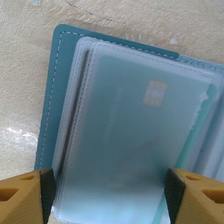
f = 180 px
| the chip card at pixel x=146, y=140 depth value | 8.7 cm |
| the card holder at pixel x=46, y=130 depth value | 9.5 cm |
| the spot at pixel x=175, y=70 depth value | 7.9 cm |
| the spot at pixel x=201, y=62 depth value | 8.9 cm |
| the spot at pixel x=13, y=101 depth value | 9.8 cm |
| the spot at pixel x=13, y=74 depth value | 9.5 cm |
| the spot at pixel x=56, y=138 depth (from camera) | 9.2 cm |
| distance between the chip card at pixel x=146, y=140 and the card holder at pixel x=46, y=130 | 5.1 cm |
